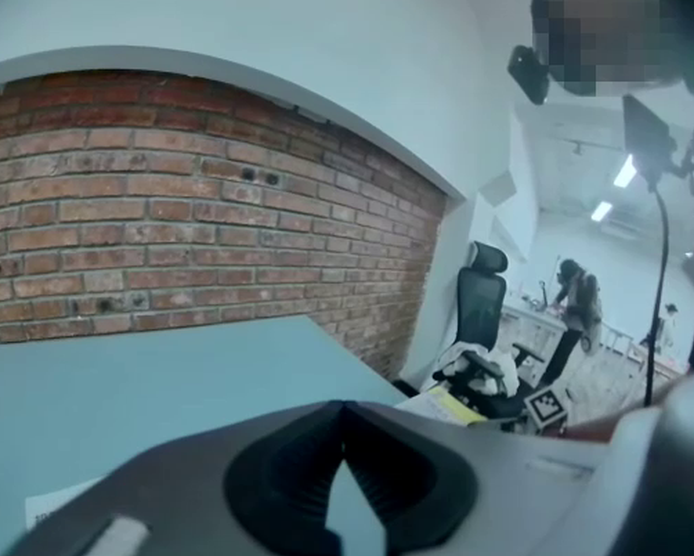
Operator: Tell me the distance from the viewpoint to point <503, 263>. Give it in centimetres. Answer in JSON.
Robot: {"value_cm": 118.2}
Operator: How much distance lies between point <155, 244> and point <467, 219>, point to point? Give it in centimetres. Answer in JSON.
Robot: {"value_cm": 140.0}
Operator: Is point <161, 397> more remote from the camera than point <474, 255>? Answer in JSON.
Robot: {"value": false}
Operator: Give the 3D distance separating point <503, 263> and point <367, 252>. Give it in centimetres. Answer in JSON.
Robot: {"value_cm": 97.2}
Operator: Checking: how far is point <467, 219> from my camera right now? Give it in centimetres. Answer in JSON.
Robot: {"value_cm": 112.4}
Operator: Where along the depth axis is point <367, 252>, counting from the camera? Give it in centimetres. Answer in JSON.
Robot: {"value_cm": 88.6}
